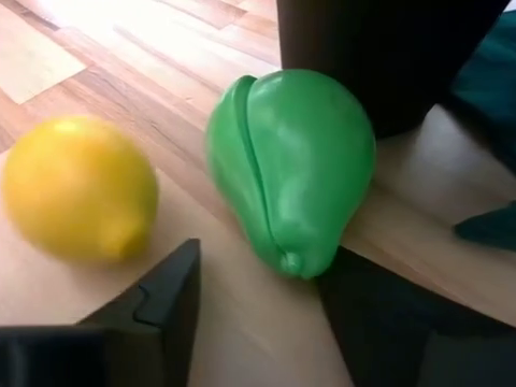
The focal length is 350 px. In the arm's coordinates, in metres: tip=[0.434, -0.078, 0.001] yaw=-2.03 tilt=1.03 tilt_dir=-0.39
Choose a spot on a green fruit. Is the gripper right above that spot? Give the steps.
Green fruit: at (290, 170)
Spot straight below the gripper: (255, 255)
Gap right in the picture ≈ 0.010 m
Gap up in the picture ≈ 0.004 m
Picture right, in the arm's axes = (cos(yaw), sin(yaw)) = (cos(-2.03), sin(-2.03)) = (-0.443, -0.896)
Picture up, in the arm's axes = (-sin(yaw), cos(yaw)) = (0.896, -0.443)
Move = gap right * picture right + gap up * picture up = 0.010 * (-0.443, -0.896) + 0.004 * (0.896, -0.443) = (-0.001, -0.011) m
Goal = tip + move = (0.434, -0.078) + (-0.001, -0.011) = (0.433, -0.089) m
Length of the move = sqrt((-0.001)^2 + (-0.011)^2) = 0.011 m
Lined up (within 0.02 m)? 0.011 < 0.02, so yes
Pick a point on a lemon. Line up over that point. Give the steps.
Lemon: at (80, 190)
Spot straight below the gripper: (255, 255)
Gap right in the picture ≈ -0.045 m
Gap up in the picture ≈ 0.006 m
Picture right, in the arm's axes = (cos(yaw), sin(yaw)) = (cos(-2.03), sin(-2.03)) = (-0.443, -0.896)
Picture up, in the arm's axes = (-sin(yaw), cos(yaw)) = (0.896, -0.443)
Move = gap right * picture right + gap up * picture up = -0.045 * (-0.443, -0.896) + 0.006 * (0.896, -0.443) = (0.025, 0.038) m
Goal = tip + move = (0.434, -0.078) + (0.025, 0.038) = (0.459, -0.040) m
Length of the move = sqrt(0.025^2 + 0.038^2) = 0.045 m
Lined up before moving (within 0.02 m)? 0.045 >= 0.02, so no
